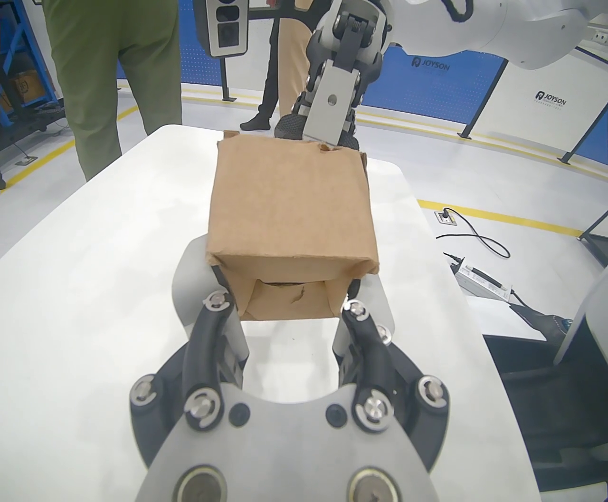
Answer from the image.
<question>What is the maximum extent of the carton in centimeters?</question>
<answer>10.8 cm</answer>
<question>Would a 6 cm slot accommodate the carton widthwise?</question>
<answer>No</answer>
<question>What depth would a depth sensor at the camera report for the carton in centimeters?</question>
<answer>10.1 cm</answer>
